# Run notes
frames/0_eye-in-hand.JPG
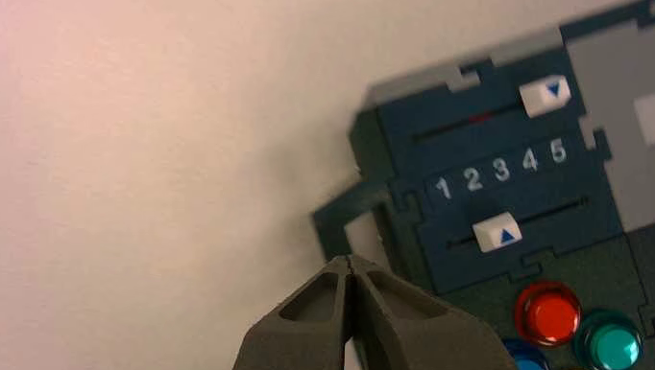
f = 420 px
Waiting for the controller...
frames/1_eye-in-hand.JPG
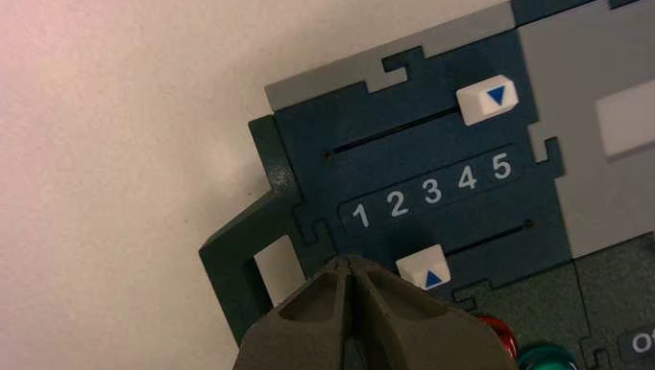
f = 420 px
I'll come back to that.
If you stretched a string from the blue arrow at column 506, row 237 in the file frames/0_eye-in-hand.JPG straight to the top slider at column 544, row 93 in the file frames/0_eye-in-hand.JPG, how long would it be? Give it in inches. About 2.7 in
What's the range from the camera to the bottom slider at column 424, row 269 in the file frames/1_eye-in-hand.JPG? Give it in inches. About 6.1 in
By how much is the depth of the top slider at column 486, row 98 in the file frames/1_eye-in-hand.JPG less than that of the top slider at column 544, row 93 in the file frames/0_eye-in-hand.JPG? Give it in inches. 1.7 in
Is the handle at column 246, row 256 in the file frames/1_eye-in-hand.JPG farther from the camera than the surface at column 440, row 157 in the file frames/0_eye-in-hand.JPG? No
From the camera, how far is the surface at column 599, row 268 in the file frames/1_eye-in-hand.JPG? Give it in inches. About 6.9 in
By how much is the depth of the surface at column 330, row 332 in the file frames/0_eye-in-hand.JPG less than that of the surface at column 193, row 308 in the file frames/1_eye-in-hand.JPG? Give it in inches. 7.1 in
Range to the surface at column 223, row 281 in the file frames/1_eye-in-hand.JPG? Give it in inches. About 6.5 in
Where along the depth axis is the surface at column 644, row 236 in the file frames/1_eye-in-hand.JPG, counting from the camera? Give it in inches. About 6.9 in
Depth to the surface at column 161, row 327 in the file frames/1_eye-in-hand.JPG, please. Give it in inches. About 10.1 in
